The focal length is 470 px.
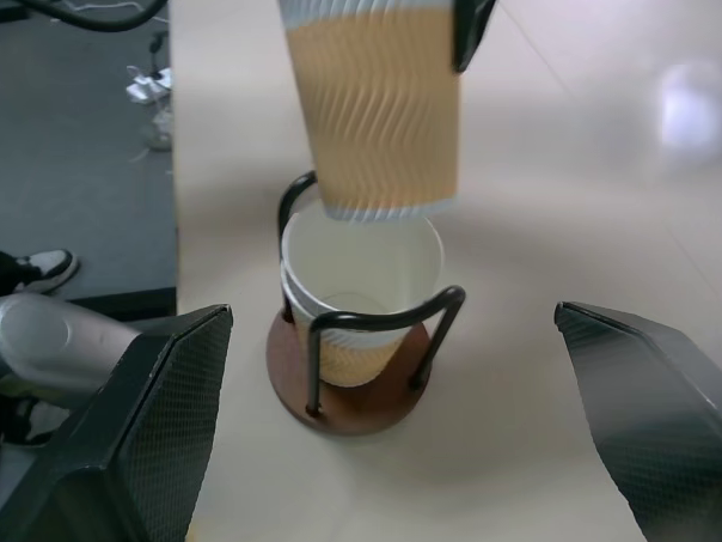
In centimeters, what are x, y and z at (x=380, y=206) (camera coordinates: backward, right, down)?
(-16.7, 0.7, -2.3)

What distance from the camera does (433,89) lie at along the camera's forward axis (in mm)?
152

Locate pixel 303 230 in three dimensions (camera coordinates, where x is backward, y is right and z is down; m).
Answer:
(-0.209, -0.025, -0.018)

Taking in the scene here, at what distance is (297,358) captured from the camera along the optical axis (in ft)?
0.916

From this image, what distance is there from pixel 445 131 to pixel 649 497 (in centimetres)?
12.3

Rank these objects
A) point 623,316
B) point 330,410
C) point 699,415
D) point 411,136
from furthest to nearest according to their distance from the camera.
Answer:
point 330,410, point 411,136, point 623,316, point 699,415

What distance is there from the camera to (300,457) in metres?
0.257

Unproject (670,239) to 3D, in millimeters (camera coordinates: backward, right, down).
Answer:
(-366, 238, -24)

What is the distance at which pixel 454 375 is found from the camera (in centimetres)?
28.7

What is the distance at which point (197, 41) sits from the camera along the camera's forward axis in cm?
44.4

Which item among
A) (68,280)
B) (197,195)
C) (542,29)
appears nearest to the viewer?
(197,195)

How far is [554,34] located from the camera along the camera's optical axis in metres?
0.509

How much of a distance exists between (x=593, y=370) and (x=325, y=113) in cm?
11.2

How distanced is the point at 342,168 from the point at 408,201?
0.026 m

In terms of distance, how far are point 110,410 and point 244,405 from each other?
216mm

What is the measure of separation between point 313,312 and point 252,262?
142 mm

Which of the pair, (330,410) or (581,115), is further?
(581,115)

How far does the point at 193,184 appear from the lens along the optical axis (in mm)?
351

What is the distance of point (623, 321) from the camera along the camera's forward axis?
83 millimetres

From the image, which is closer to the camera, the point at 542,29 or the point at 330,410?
the point at 330,410

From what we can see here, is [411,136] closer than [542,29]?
Yes

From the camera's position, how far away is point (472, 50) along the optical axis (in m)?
0.158

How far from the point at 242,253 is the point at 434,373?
151 mm
